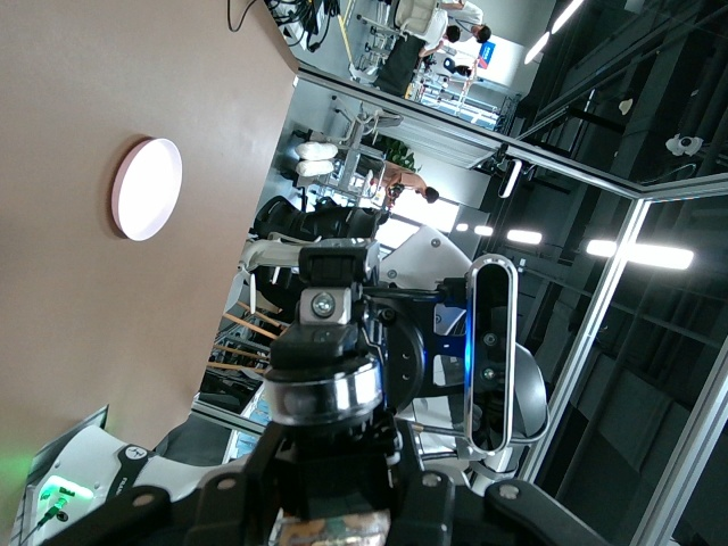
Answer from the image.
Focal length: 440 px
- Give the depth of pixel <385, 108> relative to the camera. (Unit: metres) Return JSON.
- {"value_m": 1.324}
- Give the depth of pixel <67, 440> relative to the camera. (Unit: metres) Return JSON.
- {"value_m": 0.809}
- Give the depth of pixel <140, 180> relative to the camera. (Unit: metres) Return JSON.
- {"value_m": 0.740}
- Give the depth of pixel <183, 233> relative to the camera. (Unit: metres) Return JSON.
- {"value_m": 0.990}
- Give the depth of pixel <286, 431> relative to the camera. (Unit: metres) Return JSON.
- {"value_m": 0.142}
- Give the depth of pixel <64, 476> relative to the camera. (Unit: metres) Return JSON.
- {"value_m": 0.781}
